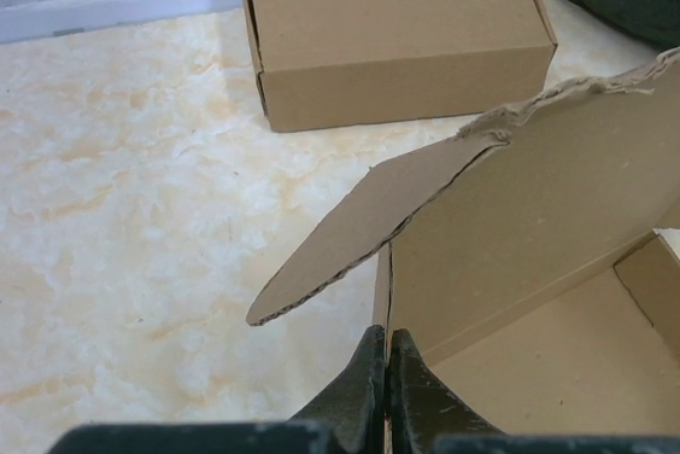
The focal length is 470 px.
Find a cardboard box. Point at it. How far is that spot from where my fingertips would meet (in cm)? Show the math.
Where the fingertips would meet: at (394, 341), depth ~ 14.9 cm
Cardboard box: at (344, 57), depth ~ 38.3 cm
Ahead = object depth - fingertip depth = 38.3 - 14.9 = 23.4 cm
Right of the fingertips ~ -4.0 cm
Down from the fingertips ~ -20.1 cm
Distance = sqrt(ahead**2 + right**2 + down**2) = sqrt(23.4**2 + (-4.0)**2 + (-20.1)**2) = 31.1 cm
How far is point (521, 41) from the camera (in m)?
0.408
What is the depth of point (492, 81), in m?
0.426
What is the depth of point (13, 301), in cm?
35.3
